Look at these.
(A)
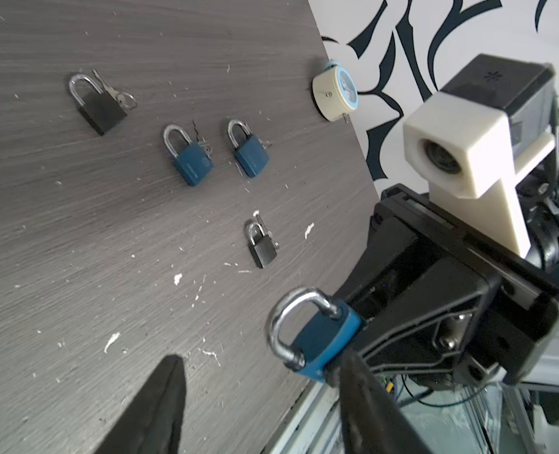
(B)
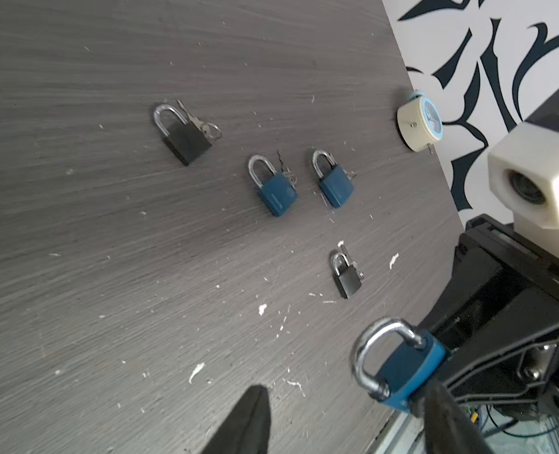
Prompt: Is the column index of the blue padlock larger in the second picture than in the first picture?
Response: yes

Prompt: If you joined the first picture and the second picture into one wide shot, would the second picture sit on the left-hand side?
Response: yes

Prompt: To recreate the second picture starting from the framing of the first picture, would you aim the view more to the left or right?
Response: left

